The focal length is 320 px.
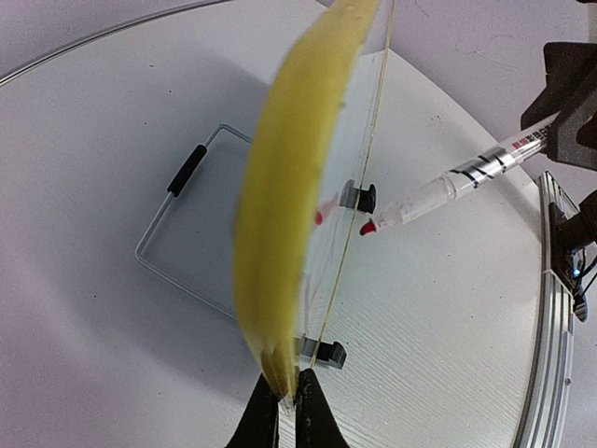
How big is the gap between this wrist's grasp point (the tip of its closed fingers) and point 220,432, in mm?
130

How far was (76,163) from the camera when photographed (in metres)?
0.231

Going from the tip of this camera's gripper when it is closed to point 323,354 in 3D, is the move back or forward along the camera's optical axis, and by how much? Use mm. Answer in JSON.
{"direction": "forward", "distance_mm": 115}

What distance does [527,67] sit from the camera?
46.3 centimetres

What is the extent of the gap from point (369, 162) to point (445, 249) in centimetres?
13.4

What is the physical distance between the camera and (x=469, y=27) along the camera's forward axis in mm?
488

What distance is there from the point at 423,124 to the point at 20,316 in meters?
0.546

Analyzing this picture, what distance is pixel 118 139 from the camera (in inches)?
10.17

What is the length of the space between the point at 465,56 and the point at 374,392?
2.087 feet

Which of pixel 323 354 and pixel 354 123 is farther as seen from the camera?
pixel 354 123

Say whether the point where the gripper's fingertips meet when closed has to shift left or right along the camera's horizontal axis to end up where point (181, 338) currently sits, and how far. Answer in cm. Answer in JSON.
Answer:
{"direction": "left", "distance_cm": 7.5}

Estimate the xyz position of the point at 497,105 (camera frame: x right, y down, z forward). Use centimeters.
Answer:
(44.1, -23.9, 55.0)

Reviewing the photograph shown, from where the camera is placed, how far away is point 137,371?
0.177 meters

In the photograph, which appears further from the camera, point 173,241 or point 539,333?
point 539,333

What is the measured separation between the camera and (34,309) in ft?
0.546

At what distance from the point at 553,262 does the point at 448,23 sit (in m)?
0.497

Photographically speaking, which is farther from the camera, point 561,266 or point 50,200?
point 561,266

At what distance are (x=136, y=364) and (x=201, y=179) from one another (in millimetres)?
160

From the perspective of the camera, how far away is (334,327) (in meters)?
0.243

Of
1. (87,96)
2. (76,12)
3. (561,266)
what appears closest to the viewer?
(87,96)

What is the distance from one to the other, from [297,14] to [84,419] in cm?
65.8

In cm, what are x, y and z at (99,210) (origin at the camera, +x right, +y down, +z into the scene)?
(-15.1, -0.6, 22.1)

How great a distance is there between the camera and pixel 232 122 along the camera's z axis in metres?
0.316

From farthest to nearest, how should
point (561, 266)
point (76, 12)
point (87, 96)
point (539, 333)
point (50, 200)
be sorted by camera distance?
point (561, 266)
point (539, 333)
point (76, 12)
point (87, 96)
point (50, 200)

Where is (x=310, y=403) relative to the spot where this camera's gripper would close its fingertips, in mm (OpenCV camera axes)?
(5, -5, -22)

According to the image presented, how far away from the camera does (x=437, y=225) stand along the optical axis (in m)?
0.349

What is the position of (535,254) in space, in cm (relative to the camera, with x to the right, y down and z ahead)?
(41.0, 6.0, 42.0)
